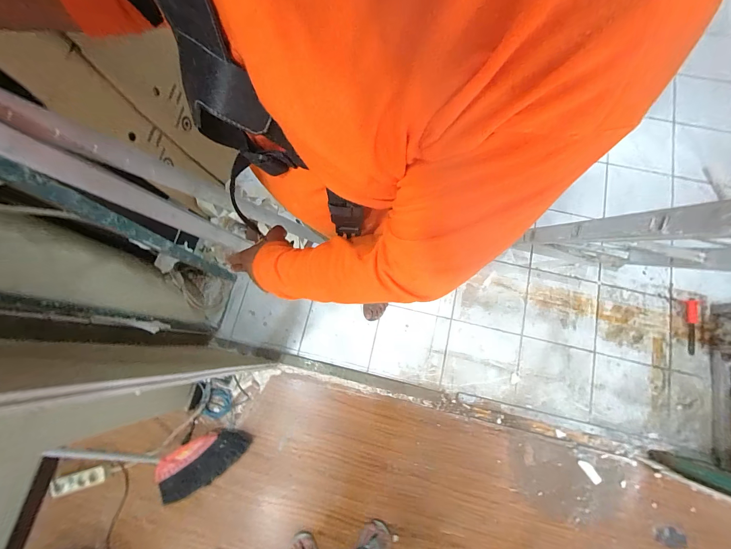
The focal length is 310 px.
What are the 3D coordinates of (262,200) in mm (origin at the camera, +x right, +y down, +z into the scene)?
(-451, -326, 1353)

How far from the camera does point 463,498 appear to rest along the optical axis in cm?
114.7

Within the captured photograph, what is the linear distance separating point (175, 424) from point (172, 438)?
56mm

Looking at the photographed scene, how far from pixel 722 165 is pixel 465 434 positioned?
174.2 centimetres

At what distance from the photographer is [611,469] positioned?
117.8cm

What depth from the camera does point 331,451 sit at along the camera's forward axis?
3.860 feet

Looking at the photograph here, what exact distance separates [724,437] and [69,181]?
2.059 m

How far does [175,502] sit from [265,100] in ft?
4.809

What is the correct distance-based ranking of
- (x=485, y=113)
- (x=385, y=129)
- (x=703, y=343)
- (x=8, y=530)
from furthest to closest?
(x=703, y=343)
(x=8, y=530)
(x=385, y=129)
(x=485, y=113)

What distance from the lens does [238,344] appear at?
1270 mm

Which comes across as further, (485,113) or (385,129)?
(385,129)

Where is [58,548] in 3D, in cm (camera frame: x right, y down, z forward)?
(-109.5, 97.6, 110.1)

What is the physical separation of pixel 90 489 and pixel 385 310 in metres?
1.336

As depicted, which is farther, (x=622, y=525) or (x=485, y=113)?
(x=622, y=525)

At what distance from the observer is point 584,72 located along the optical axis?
128mm

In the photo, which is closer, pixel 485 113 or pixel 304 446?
pixel 485 113

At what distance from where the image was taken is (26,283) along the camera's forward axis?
60.0cm

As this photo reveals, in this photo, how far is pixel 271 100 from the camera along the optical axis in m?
0.214

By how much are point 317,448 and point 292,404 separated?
0.624 feet

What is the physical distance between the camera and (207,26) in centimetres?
21.3

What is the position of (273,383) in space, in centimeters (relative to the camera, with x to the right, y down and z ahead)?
(-37.2, 44.2, 125.4)

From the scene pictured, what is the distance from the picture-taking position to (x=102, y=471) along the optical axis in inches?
43.77

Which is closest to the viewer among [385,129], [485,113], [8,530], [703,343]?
[485,113]
